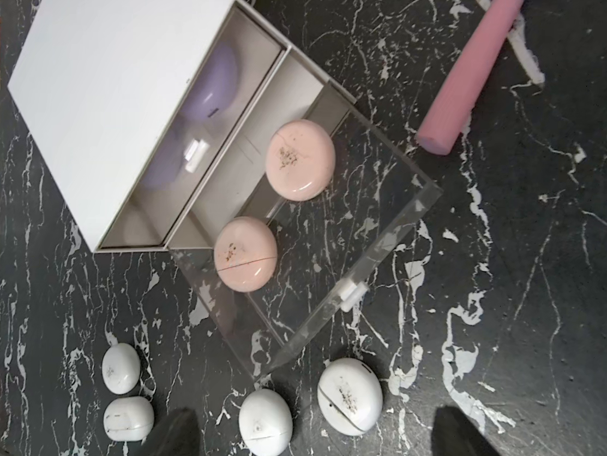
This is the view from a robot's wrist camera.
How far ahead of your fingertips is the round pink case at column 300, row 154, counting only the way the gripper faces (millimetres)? About 161 mm.
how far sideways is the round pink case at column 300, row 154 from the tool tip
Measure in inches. From here, 0.5 in to the left.
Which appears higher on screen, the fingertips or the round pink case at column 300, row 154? In the 2D image, the round pink case at column 300, row 154 appears higher than the fingertips.
